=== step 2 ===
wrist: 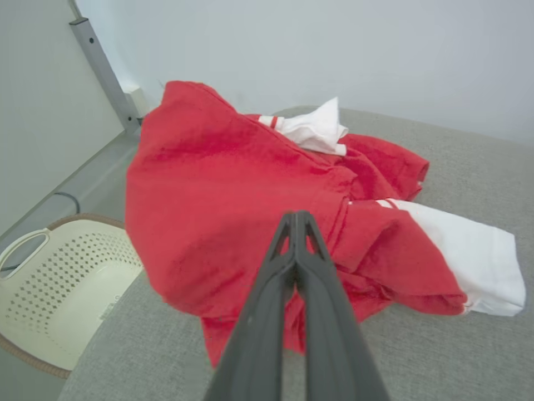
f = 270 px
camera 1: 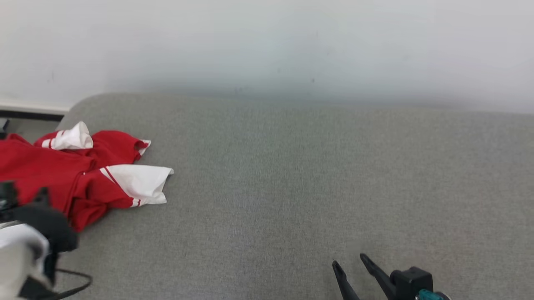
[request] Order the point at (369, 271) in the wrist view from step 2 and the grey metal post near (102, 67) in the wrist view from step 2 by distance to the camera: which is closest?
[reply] The point at (369, 271) in the wrist view from step 2.
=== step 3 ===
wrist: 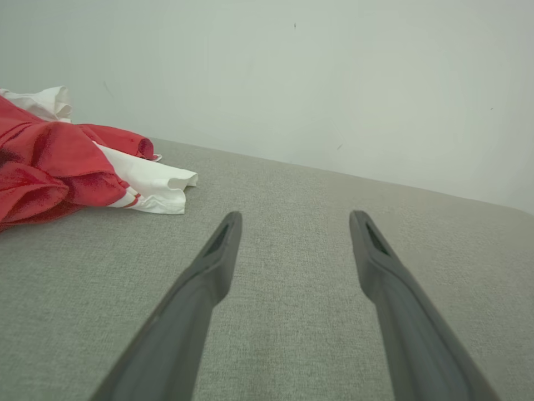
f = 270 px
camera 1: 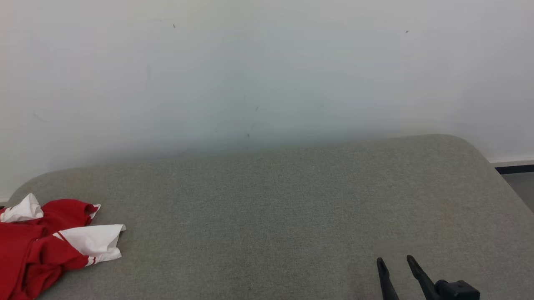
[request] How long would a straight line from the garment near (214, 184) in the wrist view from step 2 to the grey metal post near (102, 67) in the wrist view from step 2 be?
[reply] 81.7 cm.
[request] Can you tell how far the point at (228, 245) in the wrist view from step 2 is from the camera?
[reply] 13.4 cm.
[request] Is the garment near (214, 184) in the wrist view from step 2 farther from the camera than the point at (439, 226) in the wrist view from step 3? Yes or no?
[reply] No.
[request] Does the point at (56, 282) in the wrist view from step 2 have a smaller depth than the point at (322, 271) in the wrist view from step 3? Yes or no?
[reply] No.
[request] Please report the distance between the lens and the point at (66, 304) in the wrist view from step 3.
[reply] 19.2 cm.
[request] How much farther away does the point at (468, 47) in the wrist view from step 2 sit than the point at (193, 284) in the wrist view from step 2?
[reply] 28.6 cm.
